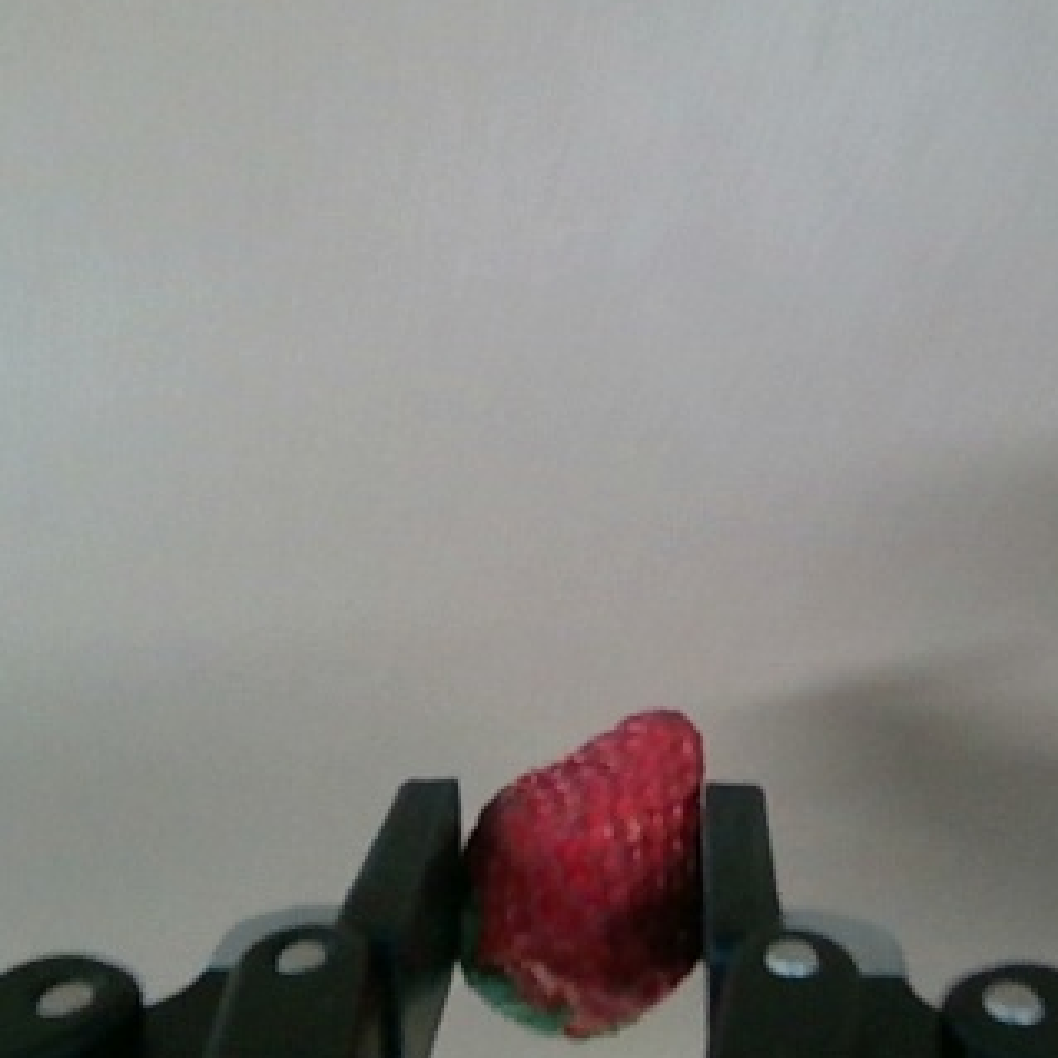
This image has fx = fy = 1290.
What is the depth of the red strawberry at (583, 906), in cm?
14.6
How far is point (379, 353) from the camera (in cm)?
25.4
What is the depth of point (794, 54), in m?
0.22
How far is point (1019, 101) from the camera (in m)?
0.21
